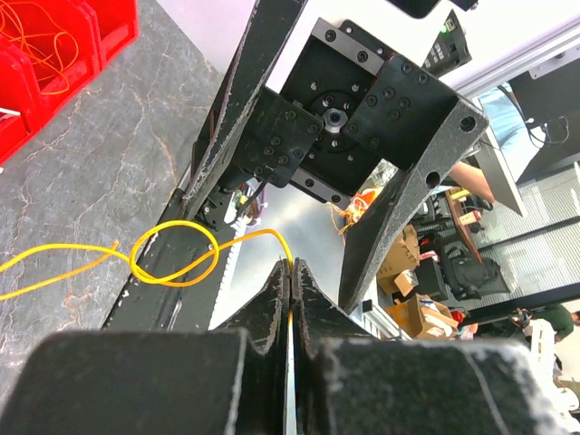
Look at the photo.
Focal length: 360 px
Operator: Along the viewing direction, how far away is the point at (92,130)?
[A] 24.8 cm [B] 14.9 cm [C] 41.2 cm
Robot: [C] 41.2 cm
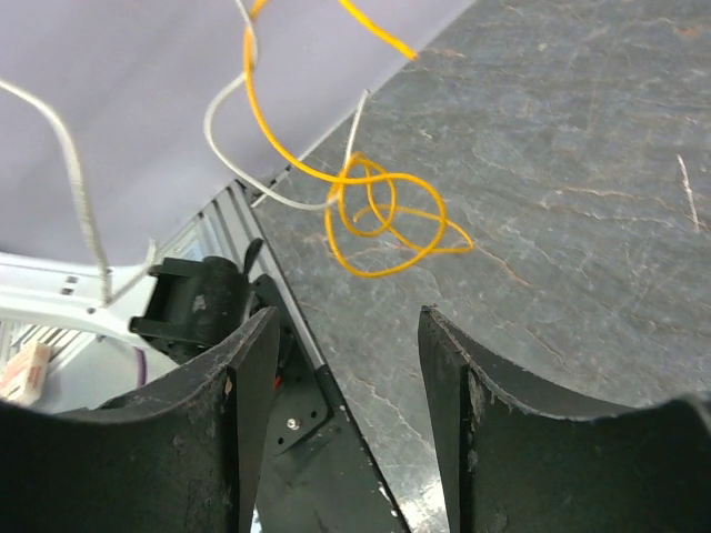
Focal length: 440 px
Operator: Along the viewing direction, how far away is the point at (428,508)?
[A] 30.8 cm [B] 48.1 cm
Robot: [A] 30.8 cm
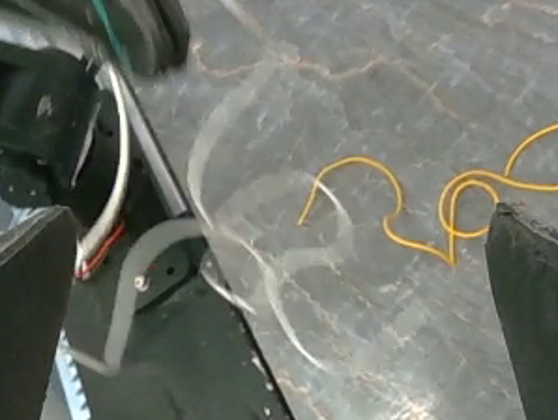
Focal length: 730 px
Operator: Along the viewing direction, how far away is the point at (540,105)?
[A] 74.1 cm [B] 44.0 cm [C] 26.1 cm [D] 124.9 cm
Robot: [B] 44.0 cm
